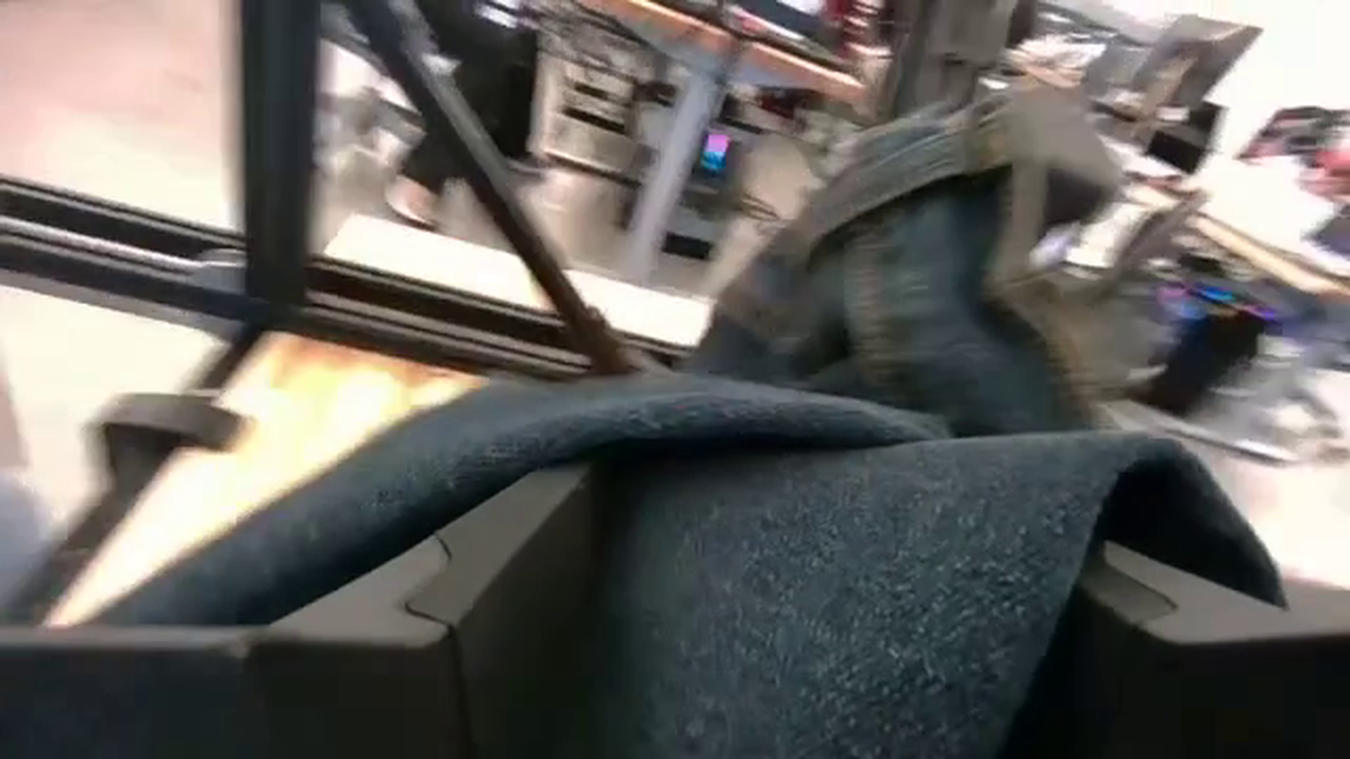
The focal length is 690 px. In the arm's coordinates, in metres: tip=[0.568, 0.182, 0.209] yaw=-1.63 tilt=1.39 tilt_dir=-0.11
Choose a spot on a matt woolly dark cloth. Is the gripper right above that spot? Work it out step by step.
Matt woolly dark cloth: at (802, 570)
Spot straight below the gripper: below the picture
Gap right in the picture ~ 0.001 m
Gap up in the picture ~ -0.026 m, after correcting for the viewing angle (in raw pixels, the point is above the landing spot)
Picture right, in the arm's axes = (cos(yaw), sin(yaw)) = (cos(-1.63), sin(-1.63)) = (-0.059, -0.998)
Picture up, in the arm's axes = (-sin(yaw), cos(yaw)) = (0.998, -0.059)
Move = gap right * picture right + gap up * picture up = 0.001 * (-0.059, -0.998) + (-0.026) * (0.998, -0.059) = (-0.026, 0.001) m
New position = tip + move = (0.568, 0.182) + (-0.026, 0.001) = (0.542, 0.183) m
Length of the move = sqrt((-0.026)**2 + 0.001**2) = 0.026 m
Lined up (within 0.02 m)? 0.026 >= 0.02, so no
